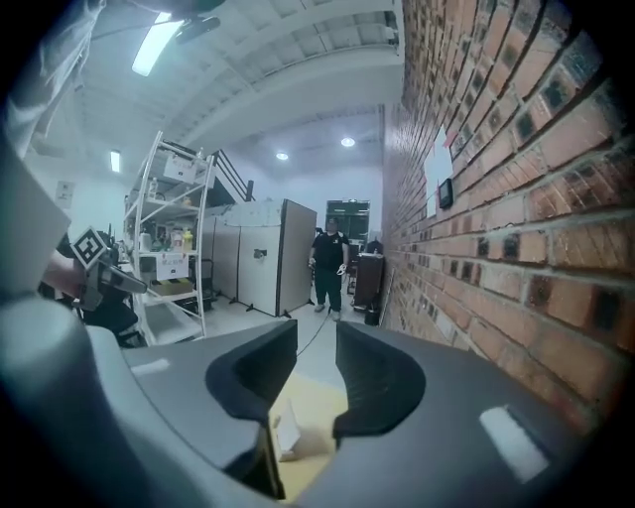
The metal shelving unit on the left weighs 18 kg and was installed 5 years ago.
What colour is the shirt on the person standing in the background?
Black or very dark
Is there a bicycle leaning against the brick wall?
No, there is no bicycle against the brick wall.
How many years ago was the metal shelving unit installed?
The metal shelving unit was installed 5 years ago.
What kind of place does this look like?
An indoor workshop or warehouse-like space
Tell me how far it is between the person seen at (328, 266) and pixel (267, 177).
Approximately 4.76 m
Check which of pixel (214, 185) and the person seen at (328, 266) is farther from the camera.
Pixel (214, 185)
